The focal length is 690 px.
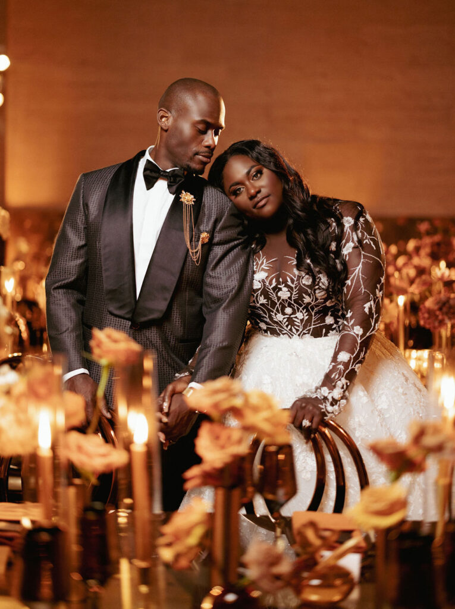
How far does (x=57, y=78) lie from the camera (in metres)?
5.77

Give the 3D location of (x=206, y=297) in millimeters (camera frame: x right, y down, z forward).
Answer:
(-67, -23, 2168)

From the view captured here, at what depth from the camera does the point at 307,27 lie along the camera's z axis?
5.71 metres

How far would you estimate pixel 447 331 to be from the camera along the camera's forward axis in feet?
11.6

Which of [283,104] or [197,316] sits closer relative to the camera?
[197,316]

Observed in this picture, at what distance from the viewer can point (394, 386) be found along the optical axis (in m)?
2.16

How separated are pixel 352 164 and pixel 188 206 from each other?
3.97m

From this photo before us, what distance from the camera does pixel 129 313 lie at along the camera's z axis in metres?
2.13

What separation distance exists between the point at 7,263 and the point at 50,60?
1.72 metres

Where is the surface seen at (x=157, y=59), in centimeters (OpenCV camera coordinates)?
(-57, -202, 571)

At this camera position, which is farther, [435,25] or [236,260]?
[435,25]

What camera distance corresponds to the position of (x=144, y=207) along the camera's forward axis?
2.21m

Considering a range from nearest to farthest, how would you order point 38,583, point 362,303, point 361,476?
point 38,583 < point 361,476 < point 362,303

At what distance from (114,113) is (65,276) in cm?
390

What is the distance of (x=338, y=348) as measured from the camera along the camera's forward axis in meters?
1.97

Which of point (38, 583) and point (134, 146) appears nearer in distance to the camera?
point (38, 583)

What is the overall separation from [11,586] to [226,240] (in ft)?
4.49

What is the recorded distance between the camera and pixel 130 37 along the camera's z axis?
572cm

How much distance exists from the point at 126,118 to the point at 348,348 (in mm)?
4315

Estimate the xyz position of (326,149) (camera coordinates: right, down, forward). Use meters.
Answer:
(0.84, -1.30, 5.83)

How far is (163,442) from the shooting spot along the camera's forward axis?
1.99 metres

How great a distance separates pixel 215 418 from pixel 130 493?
0.25 metres

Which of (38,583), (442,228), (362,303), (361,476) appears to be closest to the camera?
(38,583)
